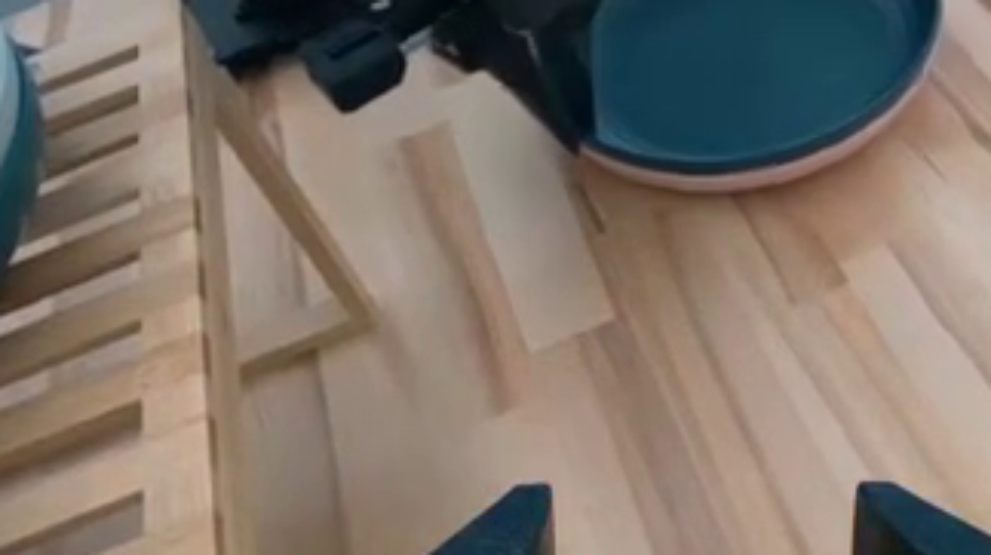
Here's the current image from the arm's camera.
When the dark teal plate @ 759,32 is dragged toward the photo's centre, which side of it leads, right or left?
Answer:
Left
Gust hitting the salmon pink plate @ 707,173 on its outward-facing side: would it move right or left in the photo?
Answer:
Left
Which vertical line of a 3x3 composition grid lies closer to the salmon pink plate @ 707,173: right or left?
Answer:
Right
